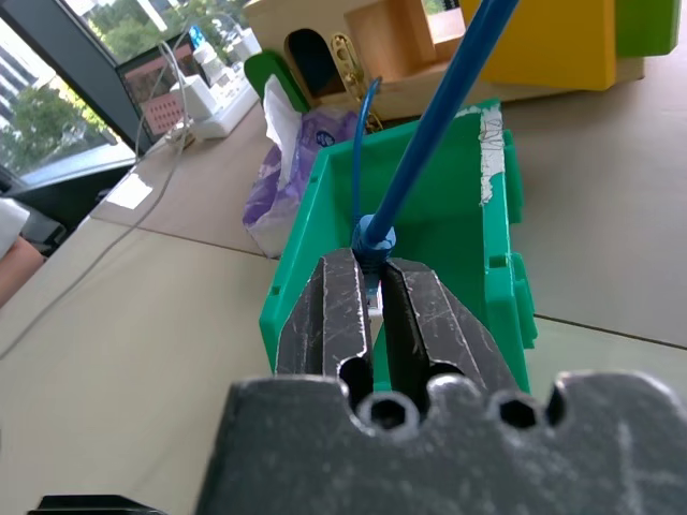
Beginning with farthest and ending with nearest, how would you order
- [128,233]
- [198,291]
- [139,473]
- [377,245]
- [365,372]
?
1. [128,233]
2. [198,291]
3. [139,473]
4. [377,245]
5. [365,372]

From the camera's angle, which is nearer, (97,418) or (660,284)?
(660,284)

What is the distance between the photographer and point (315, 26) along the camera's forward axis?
0.362m

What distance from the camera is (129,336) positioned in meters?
0.402

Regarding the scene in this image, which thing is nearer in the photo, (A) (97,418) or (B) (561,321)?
(B) (561,321)

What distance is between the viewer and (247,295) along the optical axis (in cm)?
36.0

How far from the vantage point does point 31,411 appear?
1.309ft

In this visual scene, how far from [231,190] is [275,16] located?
0.200 m

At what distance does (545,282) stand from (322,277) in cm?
18.8

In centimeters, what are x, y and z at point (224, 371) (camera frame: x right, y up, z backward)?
(-8.4, -8.4, -31.4)

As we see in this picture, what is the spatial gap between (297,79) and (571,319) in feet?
1.048

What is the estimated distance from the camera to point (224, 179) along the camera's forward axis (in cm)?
53.5

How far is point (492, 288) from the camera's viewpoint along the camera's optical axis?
157mm

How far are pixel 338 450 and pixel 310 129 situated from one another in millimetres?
365

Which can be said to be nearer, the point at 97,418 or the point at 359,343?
the point at 359,343

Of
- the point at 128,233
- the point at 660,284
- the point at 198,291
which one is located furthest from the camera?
the point at 128,233

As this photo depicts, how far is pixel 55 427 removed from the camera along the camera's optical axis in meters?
0.364

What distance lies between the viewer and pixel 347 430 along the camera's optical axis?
44 millimetres

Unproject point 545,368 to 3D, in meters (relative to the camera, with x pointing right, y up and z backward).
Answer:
(0.100, -0.053, -0.203)

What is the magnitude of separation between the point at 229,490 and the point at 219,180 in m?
0.533

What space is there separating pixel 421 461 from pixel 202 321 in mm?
349

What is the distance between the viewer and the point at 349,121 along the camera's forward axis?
1.221 ft

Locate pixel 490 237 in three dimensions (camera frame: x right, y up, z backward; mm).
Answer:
(62, 9, -174)
